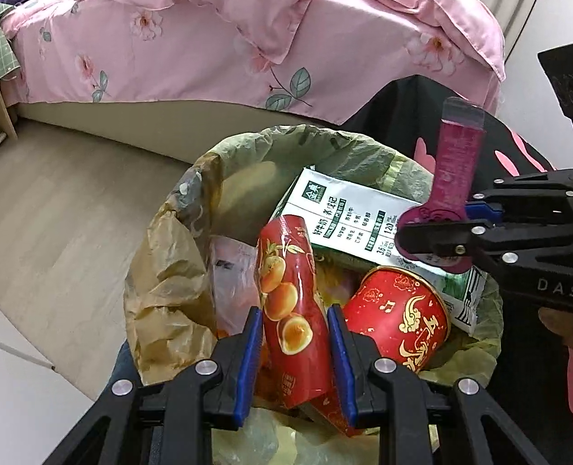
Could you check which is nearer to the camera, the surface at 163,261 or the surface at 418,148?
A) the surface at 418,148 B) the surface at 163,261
B)

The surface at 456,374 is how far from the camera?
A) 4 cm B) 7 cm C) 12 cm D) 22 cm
C)

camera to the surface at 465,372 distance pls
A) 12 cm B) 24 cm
A)

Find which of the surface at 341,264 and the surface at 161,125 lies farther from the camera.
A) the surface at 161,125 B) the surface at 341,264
A)

